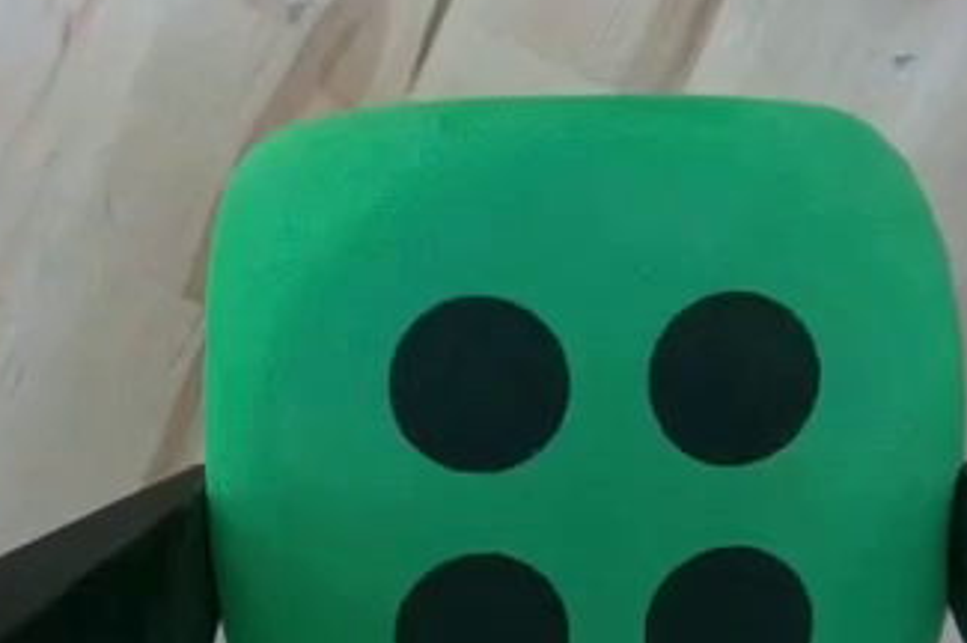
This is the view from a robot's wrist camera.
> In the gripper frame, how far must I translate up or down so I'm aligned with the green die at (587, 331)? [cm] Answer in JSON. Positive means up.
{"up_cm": 2.4}
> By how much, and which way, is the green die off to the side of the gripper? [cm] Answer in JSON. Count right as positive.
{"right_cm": -0.2}
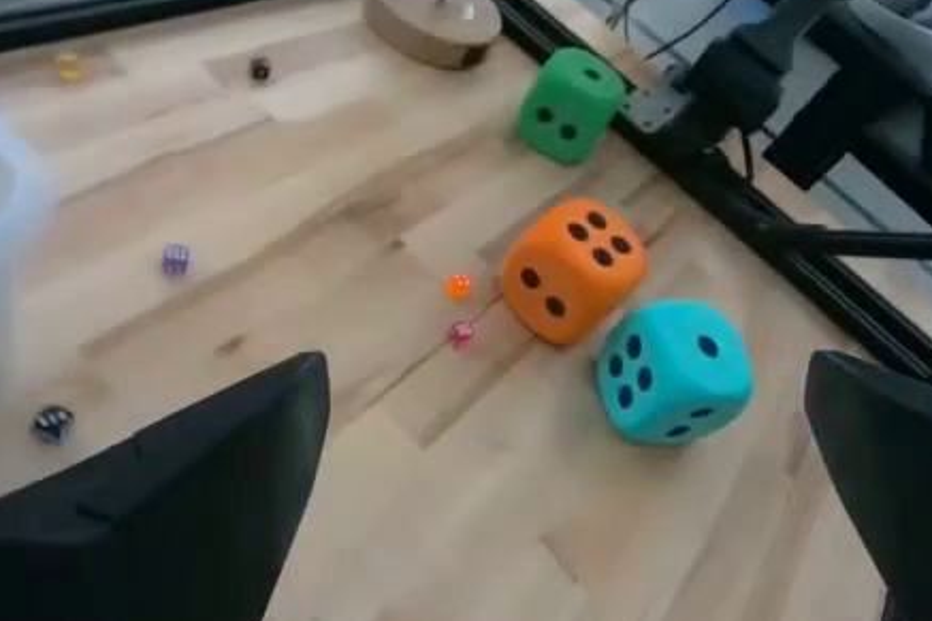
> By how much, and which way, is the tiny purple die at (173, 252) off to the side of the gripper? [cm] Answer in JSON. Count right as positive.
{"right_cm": -22.0}
